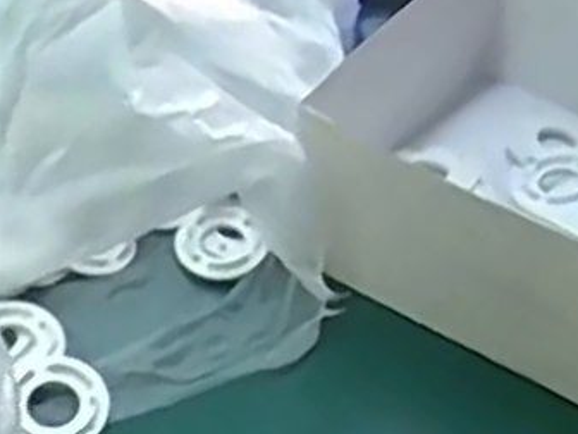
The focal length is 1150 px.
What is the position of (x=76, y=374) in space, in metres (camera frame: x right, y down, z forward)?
(-0.090, 0.067, 0.503)

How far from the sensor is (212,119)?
0.494 metres

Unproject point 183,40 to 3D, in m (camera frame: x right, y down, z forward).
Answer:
(-0.047, -0.079, 0.523)

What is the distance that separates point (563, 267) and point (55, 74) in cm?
22.9

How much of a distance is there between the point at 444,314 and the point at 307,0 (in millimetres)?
194

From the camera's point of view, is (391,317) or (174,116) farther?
(391,317)

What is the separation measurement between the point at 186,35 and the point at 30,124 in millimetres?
80

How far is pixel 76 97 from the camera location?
0.496 meters

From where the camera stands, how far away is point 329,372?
56.0cm

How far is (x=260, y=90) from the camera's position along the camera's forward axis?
52.7 centimetres

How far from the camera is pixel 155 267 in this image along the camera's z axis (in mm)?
563

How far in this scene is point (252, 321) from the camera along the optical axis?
0.542 meters

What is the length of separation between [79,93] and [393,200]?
0.463 feet

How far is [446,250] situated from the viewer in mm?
503

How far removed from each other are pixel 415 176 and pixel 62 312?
17.6cm

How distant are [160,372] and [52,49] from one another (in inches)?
5.82

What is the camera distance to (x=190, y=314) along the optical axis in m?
0.535

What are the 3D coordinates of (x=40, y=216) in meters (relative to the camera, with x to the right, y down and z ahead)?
(-0.110, 0.000, 0.521)

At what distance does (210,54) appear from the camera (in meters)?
0.525

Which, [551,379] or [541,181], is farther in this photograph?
[541,181]
